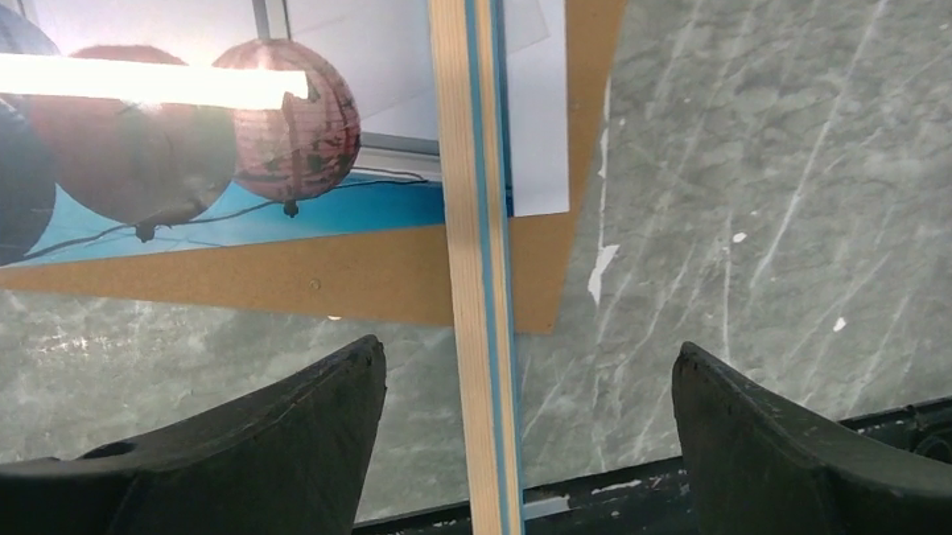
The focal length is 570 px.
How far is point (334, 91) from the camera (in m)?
0.22
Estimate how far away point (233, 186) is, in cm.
21.8
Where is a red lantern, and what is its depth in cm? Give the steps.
Pixel: (299, 139)
Edge pixels: (236, 134), (357, 113)
Apparent size = √((357 − 236)² + (134 − 113)²) = 123 px
True size ≈ 4.5 cm
Depth = focal length × true size ÷ apparent size = 570 × 4.5 ÷ 123 = 20.9 cm
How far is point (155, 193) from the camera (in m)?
0.21
